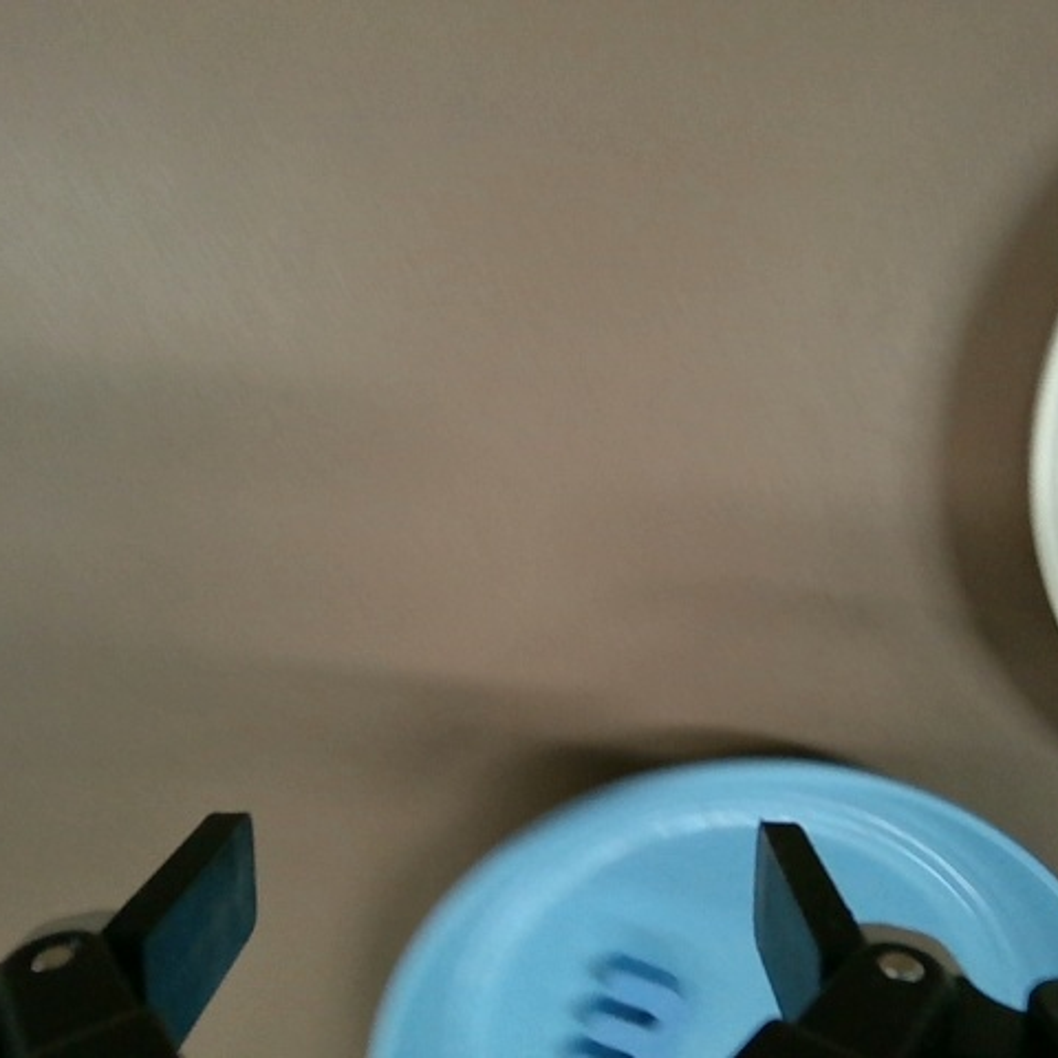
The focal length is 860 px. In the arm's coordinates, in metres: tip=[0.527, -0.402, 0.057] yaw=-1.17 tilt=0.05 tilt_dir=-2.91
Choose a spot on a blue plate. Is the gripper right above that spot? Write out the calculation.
Blue plate: pixel (613, 909)
Going straight down, the gripper lands at: (522, 743)
Gap right in the image: about 0.023 m
Gap up in the image: about -0.046 m
Image right, in the arm's axes = (cos(yaw), sin(yaw)) = (cos(-1.17), sin(-1.17)) = (0.390, -0.921)
Image up, in the arm's axes = (-sin(yaw), cos(yaw)) = (0.921, 0.390)
Move = gap right * image right + gap up * image up = 0.023 * (0.390, -0.921) + (-0.046) * (0.921, 0.390) = (-0.033, -0.039) m
Target = tip + move = (0.527, -0.402) + (-0.033, -0.039) = (0.494, -0.441) m
Distance to move = sqrt((-0.033)^2 + (-0.039)^2) = 0.051 m
Lined up (within 0.02 m)? 0.051 >= 0.02, so no
